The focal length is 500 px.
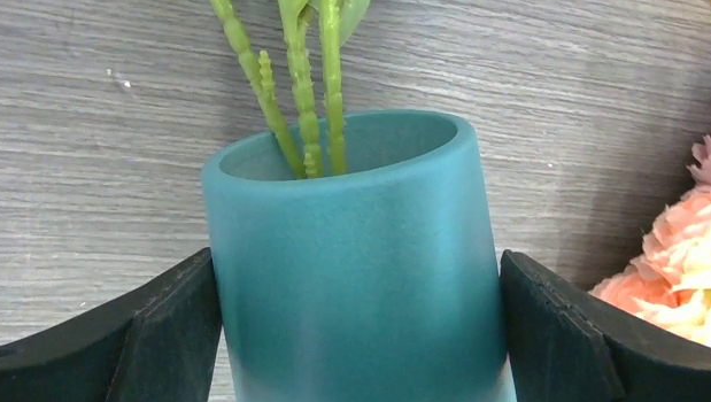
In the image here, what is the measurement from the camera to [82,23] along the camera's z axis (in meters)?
0.16

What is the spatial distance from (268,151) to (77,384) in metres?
0.08

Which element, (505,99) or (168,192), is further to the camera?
(505,99)

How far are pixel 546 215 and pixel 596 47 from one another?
0.252 feet

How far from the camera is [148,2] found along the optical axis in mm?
166

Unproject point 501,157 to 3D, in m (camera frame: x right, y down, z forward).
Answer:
(0.063, -0.019, 0.213)

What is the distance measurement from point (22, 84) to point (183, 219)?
0.07 m

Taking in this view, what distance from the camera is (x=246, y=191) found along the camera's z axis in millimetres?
105

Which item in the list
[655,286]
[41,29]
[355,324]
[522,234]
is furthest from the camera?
[522,234]

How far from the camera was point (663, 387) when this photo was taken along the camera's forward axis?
6.3 centimetres

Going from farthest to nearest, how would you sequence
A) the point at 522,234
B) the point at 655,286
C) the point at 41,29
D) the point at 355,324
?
the point at 522,234 → the point at 655,286 → the point at 41,29 → the point at 355,324

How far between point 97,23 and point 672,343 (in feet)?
0.59

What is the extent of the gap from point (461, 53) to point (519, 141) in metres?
0.05

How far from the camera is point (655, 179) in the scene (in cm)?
23.7

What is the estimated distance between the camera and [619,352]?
0.247 feet

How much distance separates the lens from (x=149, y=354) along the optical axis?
9.5cm

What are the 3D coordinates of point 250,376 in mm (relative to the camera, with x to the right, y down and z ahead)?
(-25, 42, 118)

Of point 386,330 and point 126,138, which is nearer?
point 386,330

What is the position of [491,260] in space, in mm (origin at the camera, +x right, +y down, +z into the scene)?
(34, 15, 123)

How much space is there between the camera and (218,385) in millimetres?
208

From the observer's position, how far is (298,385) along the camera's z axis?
110 millimetres

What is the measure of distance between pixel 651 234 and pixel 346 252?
0.17 meters

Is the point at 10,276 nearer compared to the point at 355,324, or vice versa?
the point at 355,324
